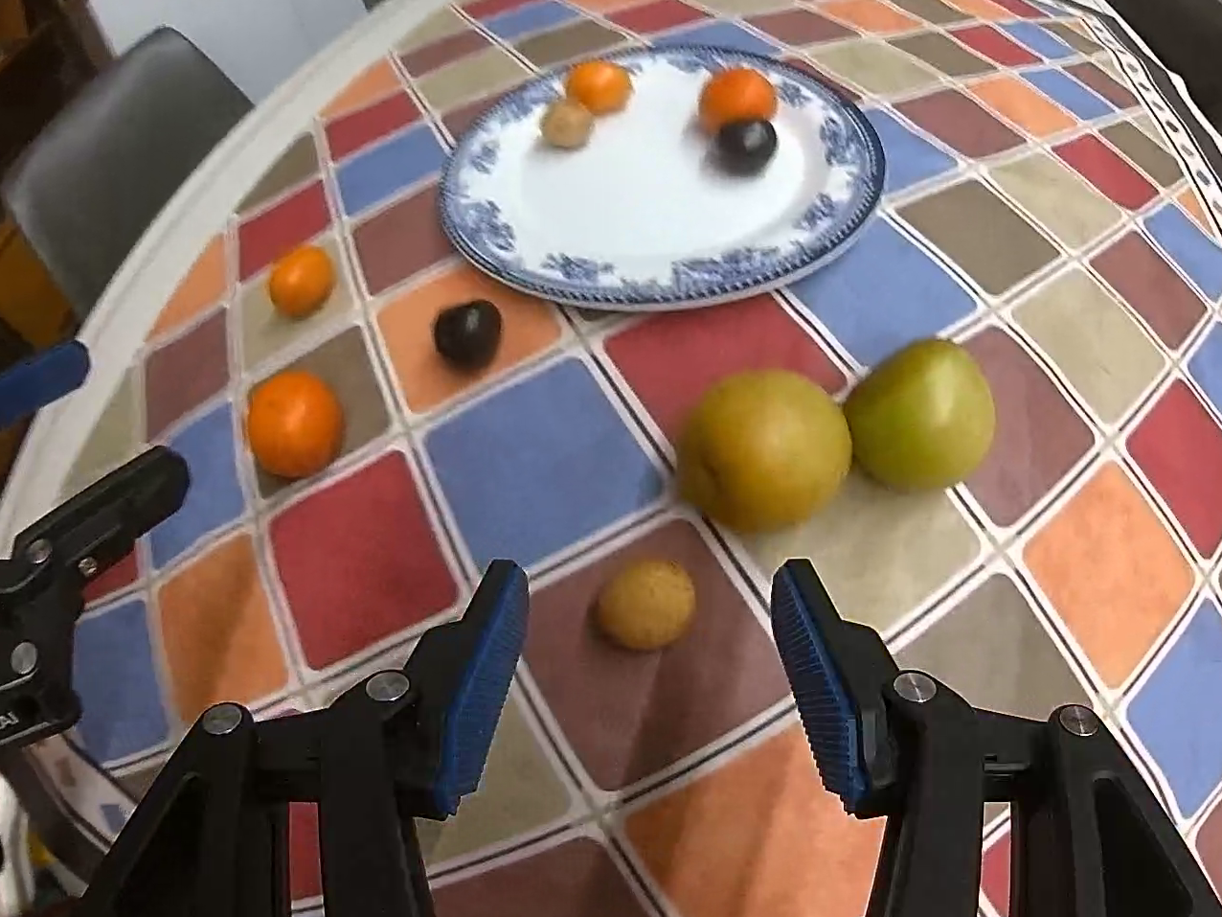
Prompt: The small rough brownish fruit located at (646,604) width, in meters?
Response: About 0.030 m, judging by the image.

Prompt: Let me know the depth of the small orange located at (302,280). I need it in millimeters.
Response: Roughly 236 mm.

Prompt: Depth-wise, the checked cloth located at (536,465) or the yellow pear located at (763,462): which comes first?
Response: It's the yellow pear.

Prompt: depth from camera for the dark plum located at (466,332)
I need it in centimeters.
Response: I'd estimate 20.9 cm.

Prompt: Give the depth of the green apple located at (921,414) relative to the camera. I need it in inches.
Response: 6.0 in from the camera.

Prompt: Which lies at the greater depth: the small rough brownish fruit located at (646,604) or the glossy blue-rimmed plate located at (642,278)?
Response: My answer is the glossy blue-rimmed plate.

